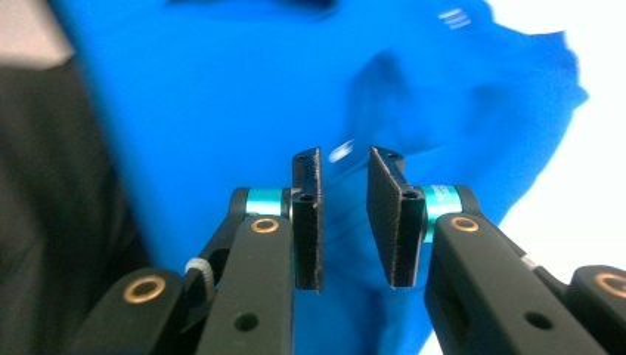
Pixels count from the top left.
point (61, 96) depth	32.2 cm
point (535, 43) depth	19.3 cm
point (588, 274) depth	6.0 cm
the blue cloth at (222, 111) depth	17.1 cm
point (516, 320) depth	5.0 cm
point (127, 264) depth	33.5 cm
